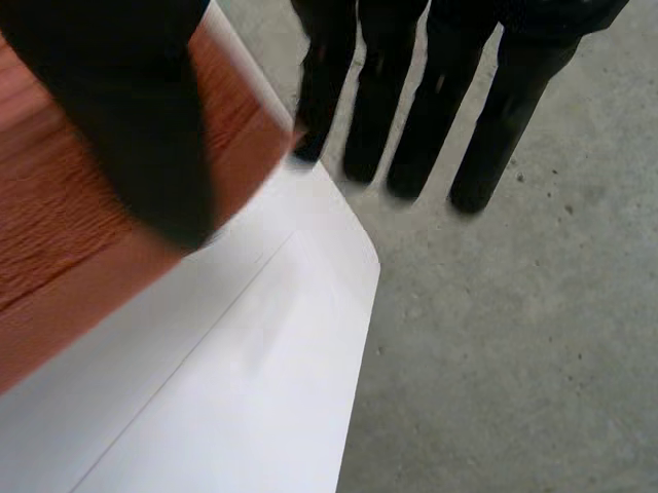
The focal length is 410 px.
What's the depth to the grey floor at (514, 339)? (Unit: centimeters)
approximately 59.2 centimeters

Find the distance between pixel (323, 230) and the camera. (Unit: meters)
approximately 0.433 meters

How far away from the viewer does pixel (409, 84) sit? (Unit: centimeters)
approximately 49.5 centimeters

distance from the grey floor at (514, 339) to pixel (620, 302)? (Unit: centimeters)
approximately 14.4 centimeters

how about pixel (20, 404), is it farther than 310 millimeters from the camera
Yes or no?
no

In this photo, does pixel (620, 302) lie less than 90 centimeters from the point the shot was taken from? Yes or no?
yes

